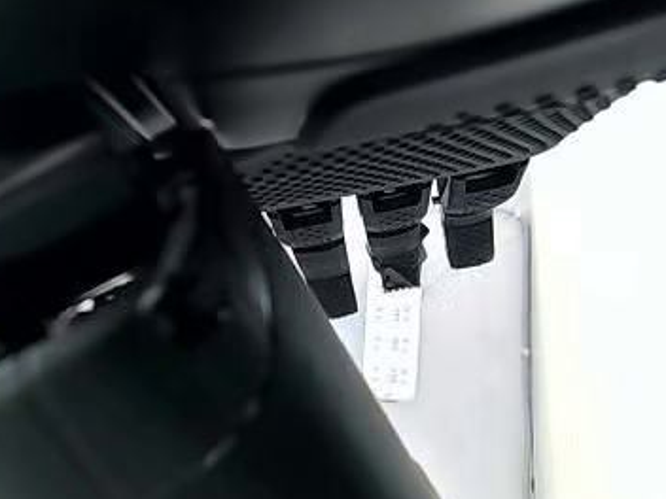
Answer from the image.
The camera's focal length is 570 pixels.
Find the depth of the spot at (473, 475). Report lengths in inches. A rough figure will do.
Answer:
About 31 in.
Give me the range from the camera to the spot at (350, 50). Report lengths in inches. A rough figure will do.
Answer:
About 2 in.
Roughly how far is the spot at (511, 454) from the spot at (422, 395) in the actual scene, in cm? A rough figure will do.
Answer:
About 13 cm.
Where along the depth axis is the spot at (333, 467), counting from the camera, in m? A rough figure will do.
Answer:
About 0.07 m.
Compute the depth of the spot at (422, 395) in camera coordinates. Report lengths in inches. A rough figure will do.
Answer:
About 31 in.
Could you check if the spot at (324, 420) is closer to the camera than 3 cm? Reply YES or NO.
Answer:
NO.
